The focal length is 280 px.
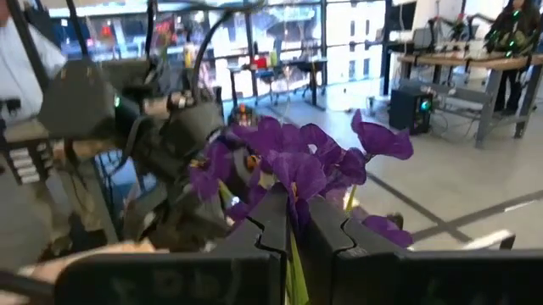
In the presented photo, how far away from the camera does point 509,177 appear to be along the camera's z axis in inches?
87.32

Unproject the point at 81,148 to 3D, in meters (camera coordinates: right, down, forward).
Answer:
(-0.161, -0.001, 0.234)

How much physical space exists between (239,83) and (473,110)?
3048 mm

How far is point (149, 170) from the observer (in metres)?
0.28

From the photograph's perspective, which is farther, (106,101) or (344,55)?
(344,55)

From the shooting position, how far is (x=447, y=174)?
7.708 feet

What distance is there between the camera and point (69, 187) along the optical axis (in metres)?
1.47

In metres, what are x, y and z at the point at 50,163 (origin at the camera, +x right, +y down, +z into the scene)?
(-1.077, 0.070, 1.338)

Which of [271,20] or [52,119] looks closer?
[52,119]

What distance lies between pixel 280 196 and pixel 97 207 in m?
1.57

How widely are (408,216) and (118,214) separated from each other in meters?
1.85

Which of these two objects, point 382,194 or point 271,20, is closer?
point 382,194

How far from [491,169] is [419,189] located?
0.76m

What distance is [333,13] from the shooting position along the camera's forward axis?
4.62 m

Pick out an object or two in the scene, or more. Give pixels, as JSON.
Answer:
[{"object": "blooms", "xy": [288, 161]}]

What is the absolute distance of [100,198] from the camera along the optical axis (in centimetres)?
135.9

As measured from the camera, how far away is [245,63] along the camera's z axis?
14.003 feet

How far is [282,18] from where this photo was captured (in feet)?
14.66
